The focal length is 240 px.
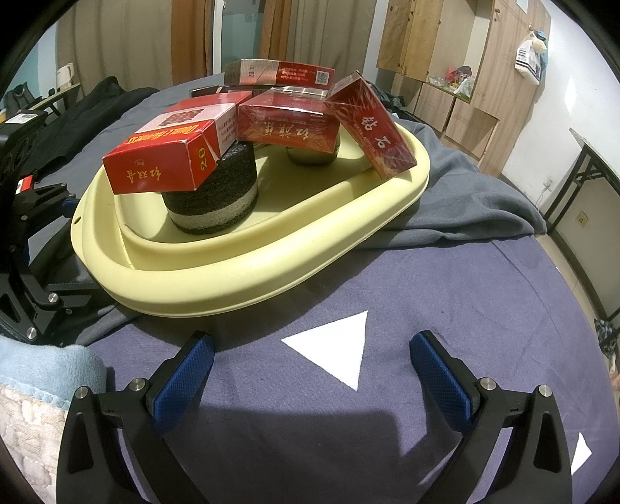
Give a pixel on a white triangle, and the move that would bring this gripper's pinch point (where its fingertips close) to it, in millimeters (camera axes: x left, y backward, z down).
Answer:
(333, 349), offset (-9, 7, 11)

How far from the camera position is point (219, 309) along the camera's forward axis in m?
0.09

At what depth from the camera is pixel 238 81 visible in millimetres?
180

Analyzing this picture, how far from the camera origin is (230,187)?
136 millimetres

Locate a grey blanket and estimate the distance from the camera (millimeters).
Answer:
(465, 194), 191 millimeters

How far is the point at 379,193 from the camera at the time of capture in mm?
120

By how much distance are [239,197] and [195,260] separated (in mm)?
56

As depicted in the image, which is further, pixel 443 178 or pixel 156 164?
pixel 443 178

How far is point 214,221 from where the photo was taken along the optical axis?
0.15 m

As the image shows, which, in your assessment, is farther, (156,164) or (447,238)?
(447,238)

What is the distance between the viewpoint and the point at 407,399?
10.4 cm

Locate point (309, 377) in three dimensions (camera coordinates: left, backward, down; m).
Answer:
(0.003, -0.111, 0.058)

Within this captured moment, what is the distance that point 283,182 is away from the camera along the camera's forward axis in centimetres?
19.4

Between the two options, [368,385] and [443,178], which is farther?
[443,178]

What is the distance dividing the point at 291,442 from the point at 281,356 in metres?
0.04

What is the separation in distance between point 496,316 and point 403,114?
7.244 ft

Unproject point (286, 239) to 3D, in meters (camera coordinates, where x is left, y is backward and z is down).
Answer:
(0.012, -0.097, -0.008)

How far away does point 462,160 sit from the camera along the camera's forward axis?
0.24 meters

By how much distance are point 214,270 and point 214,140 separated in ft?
0.23
